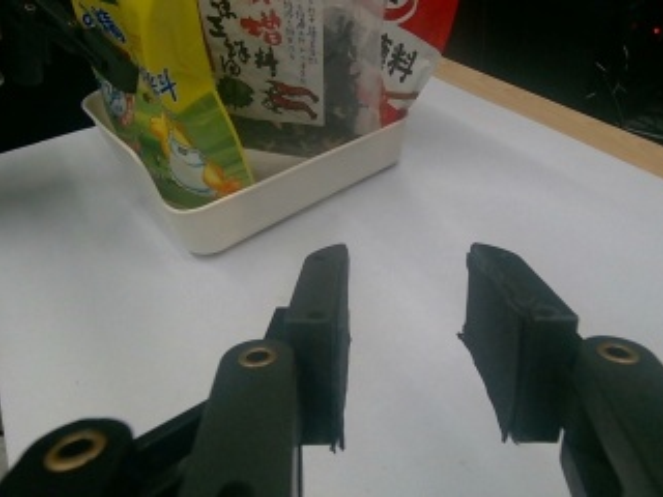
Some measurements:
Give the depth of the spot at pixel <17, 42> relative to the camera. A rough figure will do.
It's 33 cm away.
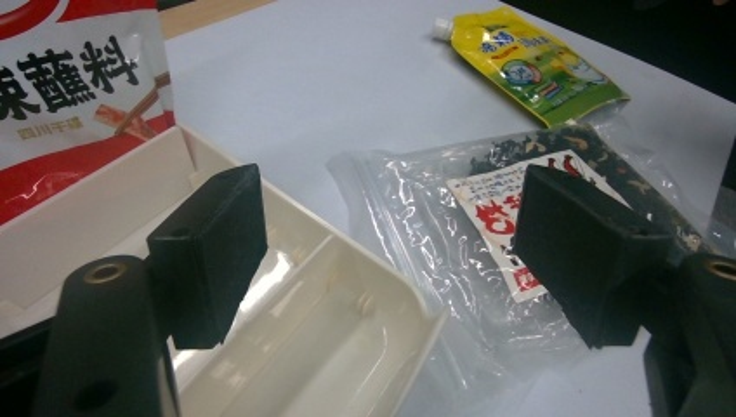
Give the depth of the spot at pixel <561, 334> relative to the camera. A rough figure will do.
It's 24 cm away.
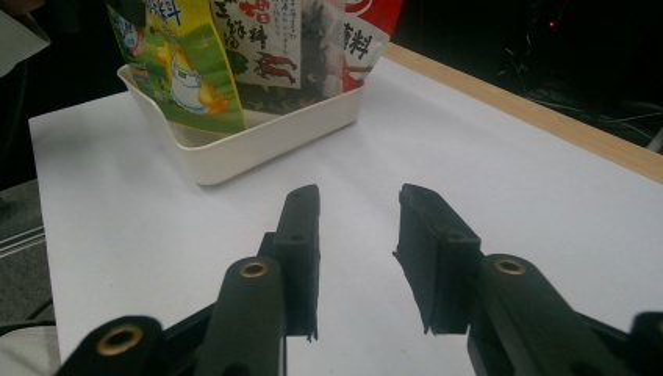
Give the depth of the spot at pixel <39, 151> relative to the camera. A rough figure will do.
It's 39 cm away.
